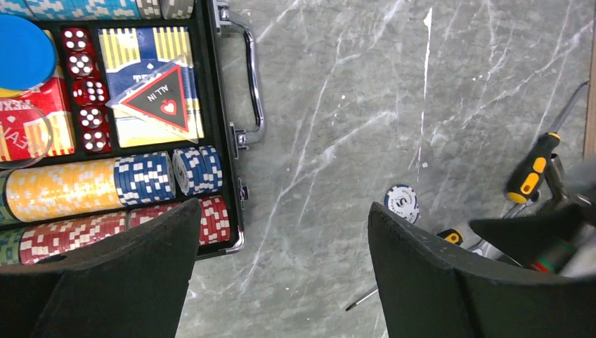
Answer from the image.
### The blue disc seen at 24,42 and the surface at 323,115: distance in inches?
approximately 9.5 inches

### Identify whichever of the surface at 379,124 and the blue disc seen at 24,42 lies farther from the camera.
the surface at 379,124

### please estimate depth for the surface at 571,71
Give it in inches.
approximately 15.9 inches

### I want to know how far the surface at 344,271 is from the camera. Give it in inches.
approximately 13.3 inches

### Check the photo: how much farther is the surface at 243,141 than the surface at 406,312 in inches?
approximately 6.6 inches

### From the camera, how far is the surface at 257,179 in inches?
approximately 11.9 inches

